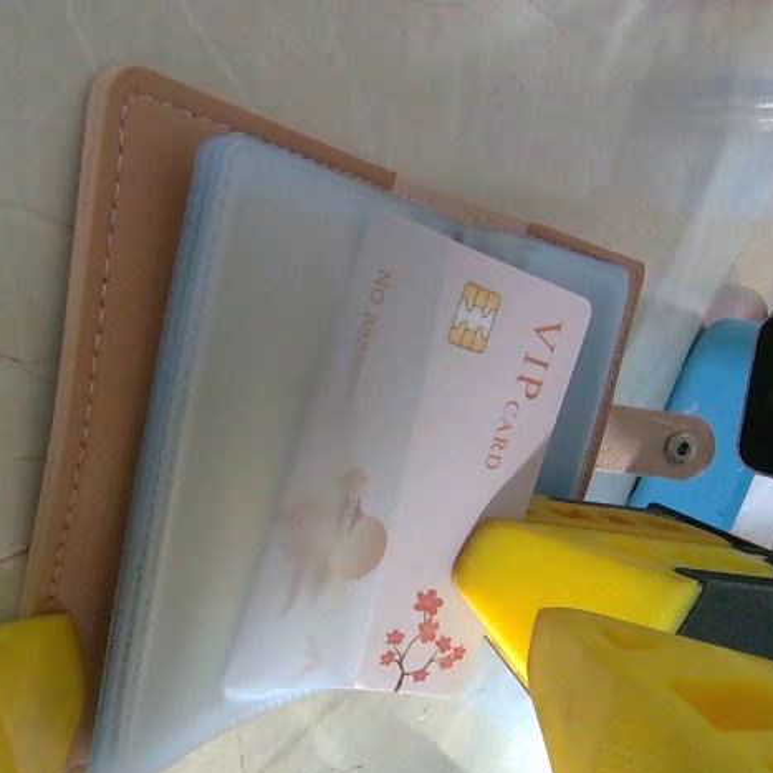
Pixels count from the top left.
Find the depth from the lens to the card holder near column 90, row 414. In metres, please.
0.084

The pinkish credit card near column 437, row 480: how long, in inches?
3.4

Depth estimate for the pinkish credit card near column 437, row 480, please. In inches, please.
4.8

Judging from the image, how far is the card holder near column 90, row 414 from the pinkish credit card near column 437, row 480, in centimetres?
6.7

